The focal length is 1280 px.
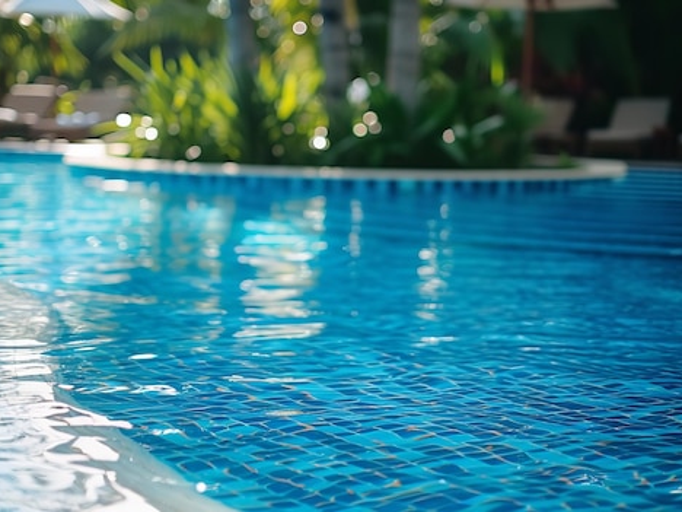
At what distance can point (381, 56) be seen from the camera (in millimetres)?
21027

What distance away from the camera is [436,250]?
9422mm

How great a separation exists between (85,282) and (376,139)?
23.8 feet

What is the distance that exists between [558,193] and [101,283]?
25.0 ft

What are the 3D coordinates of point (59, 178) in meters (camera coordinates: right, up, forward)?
(-3.33, 0.91, 15.04)

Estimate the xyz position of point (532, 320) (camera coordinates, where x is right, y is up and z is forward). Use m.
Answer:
(0.98, -0.33, 6.56)

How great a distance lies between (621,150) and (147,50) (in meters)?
14.0

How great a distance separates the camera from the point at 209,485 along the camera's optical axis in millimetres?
3682

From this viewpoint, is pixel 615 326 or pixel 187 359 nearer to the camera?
pixel 187 359

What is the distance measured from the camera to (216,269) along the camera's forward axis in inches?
322

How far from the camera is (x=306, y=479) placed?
3758 millimetres

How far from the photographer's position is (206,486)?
3666 millimetres

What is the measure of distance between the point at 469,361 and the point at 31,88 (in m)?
17.6

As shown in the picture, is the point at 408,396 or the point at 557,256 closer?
the point at 408,396

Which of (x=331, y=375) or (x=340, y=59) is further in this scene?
(x=340, y=59)

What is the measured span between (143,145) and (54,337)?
402 inches

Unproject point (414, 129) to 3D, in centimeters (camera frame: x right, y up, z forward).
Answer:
(83, 144, 1454)

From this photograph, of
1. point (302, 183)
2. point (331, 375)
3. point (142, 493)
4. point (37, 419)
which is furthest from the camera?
point (302, 183)

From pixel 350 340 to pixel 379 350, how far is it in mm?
259

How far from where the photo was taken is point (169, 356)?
17.7 ft

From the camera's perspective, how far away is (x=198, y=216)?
1130 centimetres

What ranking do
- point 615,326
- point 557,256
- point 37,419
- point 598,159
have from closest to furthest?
point 37,419, point 615,326, point 557,256, point 598,159

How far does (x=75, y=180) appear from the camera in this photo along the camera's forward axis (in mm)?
14754
